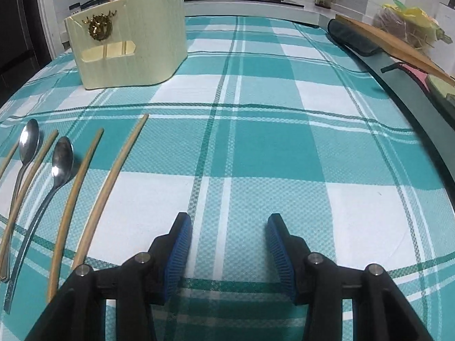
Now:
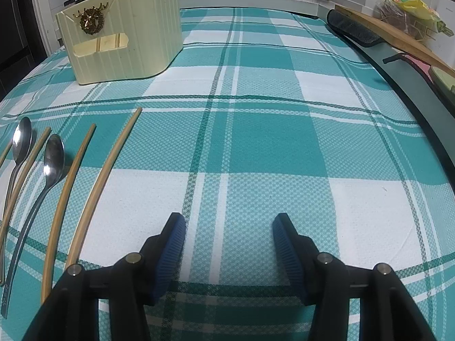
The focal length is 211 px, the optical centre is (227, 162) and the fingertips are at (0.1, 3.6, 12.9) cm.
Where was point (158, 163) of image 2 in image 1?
[164, 166]
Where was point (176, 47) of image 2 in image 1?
[181, 55]
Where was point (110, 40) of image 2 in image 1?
[117, 46]
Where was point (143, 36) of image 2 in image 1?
[150, 44]
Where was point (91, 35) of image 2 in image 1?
[99, 41]
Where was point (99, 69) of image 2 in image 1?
[106, 74]
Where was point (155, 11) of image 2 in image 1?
[162, 21]
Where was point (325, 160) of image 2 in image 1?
[322, 166]
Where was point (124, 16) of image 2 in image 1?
[132, 25]
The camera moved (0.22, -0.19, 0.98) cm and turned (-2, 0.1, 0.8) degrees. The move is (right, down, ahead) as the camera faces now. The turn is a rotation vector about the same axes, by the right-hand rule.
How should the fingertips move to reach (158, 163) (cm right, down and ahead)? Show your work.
Same point in image 1: (164, 166)
Lens distortion: small
Corrected for the turn = (164, 166) rotated by (2, -0.1, -0.8) degrees = (164, 160)
Shift in x = 164 − 158 = 6 px, too small to triangulate
Estimated depth ≈ 15.3 cm
Right of the camera ≈ -5.3 cm
Down from the camera ≈ 0.1 cm
Offset = (right, down, depth) − fingertips = (-5.3, 0.1, 15.3) − (0.1, 3.6, 12.9) = (-5.4, -3.5, 2.4) cm
Would the fingertips close on that exact spot? no
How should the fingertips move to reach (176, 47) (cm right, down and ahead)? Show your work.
Same point in image 1: (181, 55)
Lens distortion: too large to triangulate
Estimated depth ≈ 27.3 cm
Right of the camera ≈ -7.7 cm
Down from the camera ≈ -17.1 cm
Offset = (right, down, depth) − fingertips = (-7.7, -17.1, 27.3) − (0.1, 3.6, 12.9) = (-7.8, -20.7, 14.4) cm
Would the fingertips close on that exact spot? no
